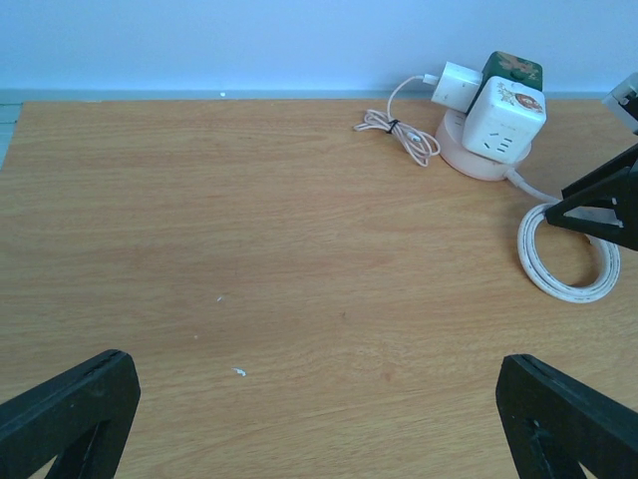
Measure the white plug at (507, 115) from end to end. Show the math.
Real size ≈ 7.4 cm
Edges: (490, 158), (520, 84)
Size in the image = √((520 - 490)² + (158 - 84)²) = 80 px
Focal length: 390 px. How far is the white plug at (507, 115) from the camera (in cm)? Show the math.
Distance = focal length · real size / size in the image = 390 · 7.4 / 80 = 36.1 cm
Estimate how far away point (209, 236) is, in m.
0.343
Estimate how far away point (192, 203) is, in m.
0.360
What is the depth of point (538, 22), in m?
0.469
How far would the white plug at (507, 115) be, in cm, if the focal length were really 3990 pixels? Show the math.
Distance = focal length · real size / size in the image = 3990 · 7.4 / 80 = 369.1 cm
